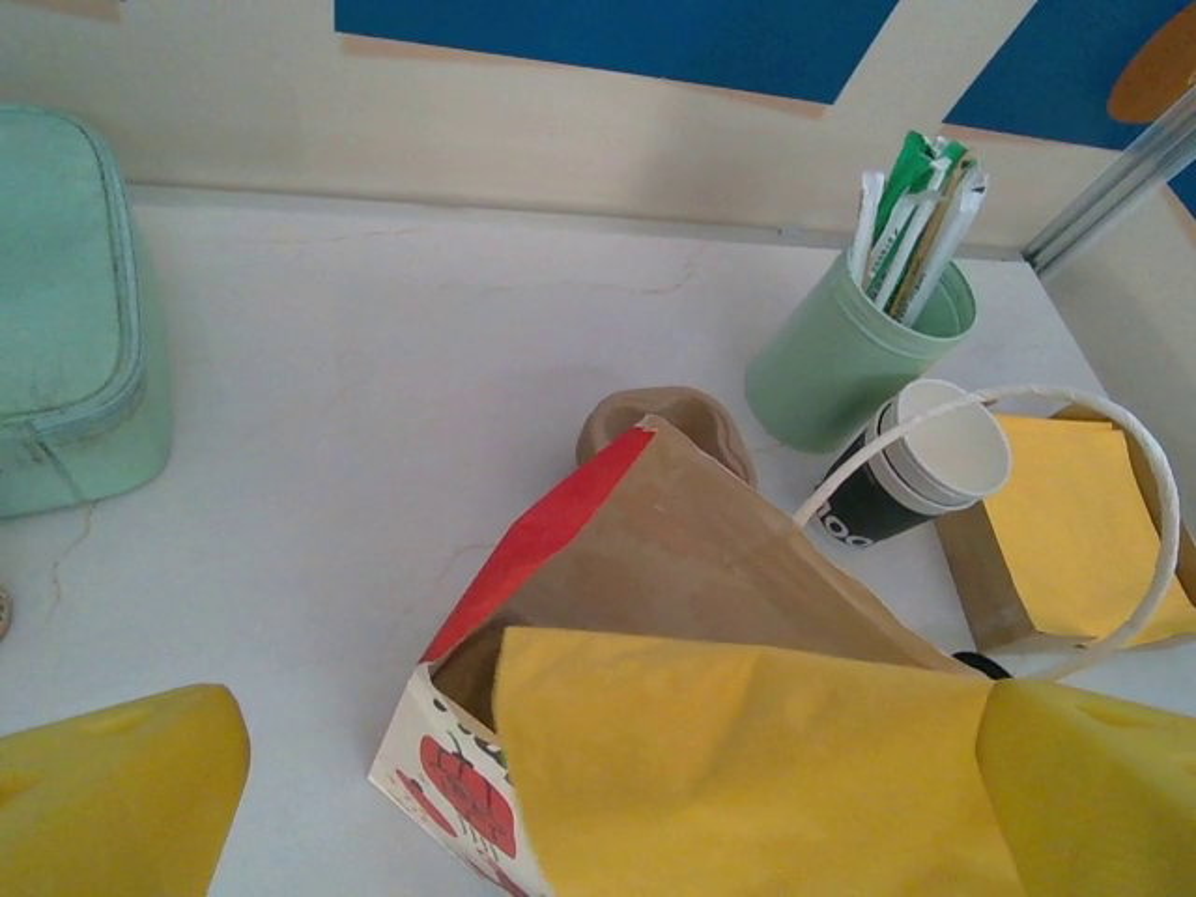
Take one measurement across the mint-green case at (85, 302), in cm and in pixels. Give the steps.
True size ~ 23.0 cm
Edges: (85, 126), (85, 499)
Size in pixels = 499 - 126 = 373 px
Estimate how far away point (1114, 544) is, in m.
0.604
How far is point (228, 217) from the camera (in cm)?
55.7
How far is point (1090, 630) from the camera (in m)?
0.553
